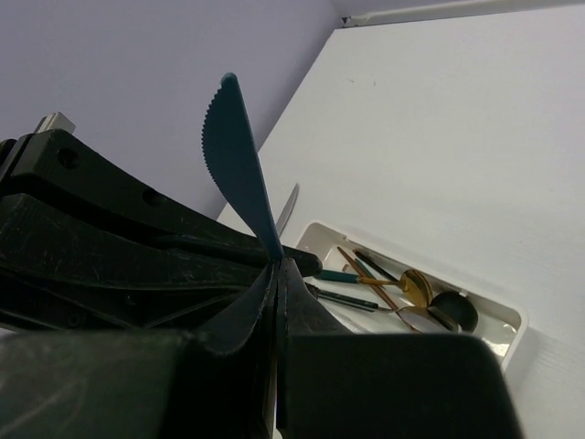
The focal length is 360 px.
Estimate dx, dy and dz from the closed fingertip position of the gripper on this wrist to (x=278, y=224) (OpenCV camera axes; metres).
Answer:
(-0.021, -0.015, 0.438)

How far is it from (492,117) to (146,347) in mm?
518

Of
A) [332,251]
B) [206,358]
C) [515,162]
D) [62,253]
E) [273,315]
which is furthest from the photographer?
[332,251]

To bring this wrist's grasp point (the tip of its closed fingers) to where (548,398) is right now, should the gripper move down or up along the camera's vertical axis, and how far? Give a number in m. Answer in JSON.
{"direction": "down", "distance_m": 0.132}

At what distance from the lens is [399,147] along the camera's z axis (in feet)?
1.701

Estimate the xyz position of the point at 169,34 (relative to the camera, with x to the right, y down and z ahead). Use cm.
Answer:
(-20.0, -30.1, 57.4)

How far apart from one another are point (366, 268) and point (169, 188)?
390 mm

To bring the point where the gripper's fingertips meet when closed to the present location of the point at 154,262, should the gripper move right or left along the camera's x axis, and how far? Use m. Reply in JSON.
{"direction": "left", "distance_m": 0.048}

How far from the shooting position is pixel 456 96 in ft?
1.640

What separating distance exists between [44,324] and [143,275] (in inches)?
1.63

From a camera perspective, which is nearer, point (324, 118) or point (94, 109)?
point (94, 109)

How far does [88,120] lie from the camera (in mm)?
539

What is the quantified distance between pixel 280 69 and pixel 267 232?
2.182 feet

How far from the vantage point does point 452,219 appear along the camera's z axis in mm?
426

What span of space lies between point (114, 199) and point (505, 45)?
0.557m

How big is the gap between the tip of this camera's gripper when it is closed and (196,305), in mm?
43

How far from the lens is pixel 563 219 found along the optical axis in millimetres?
359

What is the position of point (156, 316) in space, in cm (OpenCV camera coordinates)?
(-6.0, 4.2, 15.8)

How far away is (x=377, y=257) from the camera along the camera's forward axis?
1.386 ft

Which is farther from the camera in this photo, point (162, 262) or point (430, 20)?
point (430, 20)

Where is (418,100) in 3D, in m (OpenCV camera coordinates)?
(0.185, -0.182, 0.537)

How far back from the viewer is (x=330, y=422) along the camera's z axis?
0.096ft

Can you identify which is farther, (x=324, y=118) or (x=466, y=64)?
(x=324, y=118)

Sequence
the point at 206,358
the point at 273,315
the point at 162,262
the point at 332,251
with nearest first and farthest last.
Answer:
1. the point at 206,358
2. the point at 273,315
3. the point at 162,262
4. the point at 332,251

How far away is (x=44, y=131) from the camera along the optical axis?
0.131 meters

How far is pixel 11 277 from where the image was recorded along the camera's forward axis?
0.118 meters

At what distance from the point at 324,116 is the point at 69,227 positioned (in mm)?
573
